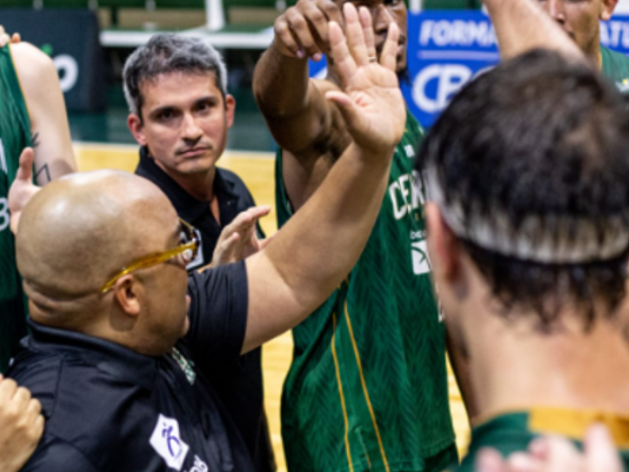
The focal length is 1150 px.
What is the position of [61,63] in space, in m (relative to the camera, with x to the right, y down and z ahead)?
(-2.55, -1.75, 11.57)

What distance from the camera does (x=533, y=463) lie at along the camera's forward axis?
3.51 feet

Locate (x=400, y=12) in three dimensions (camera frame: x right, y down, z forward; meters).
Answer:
(0.24, -0.63, 3.32)

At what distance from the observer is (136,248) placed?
2107 mm

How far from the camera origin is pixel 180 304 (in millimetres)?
2195

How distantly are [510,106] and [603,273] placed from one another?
0.21 meters

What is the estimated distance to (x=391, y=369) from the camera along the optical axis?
3010 mm

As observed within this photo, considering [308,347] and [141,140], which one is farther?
[141,140]

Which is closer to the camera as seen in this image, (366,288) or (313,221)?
(313,221)

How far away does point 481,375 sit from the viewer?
51.2 inches

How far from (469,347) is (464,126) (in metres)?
0.25

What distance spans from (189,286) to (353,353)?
2.13 feet

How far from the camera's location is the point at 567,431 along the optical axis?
121 centimetres

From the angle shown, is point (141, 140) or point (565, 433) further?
point (141, 140)

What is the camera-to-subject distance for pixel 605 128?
126 cm

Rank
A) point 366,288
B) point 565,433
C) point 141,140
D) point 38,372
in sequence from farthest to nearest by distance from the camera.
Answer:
point 141,140 > point 366,288 > point 38,372 > point 565,433

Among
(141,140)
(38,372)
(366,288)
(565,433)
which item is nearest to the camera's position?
(565,433)

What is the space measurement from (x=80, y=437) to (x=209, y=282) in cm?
65

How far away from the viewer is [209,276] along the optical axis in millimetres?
2538

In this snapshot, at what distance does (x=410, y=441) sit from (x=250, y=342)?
2.17ft

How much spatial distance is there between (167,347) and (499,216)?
3.66ft

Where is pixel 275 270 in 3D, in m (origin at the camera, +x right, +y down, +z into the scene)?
(-0.08, 0.08, 2.51)

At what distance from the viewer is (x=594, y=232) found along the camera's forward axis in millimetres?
1244
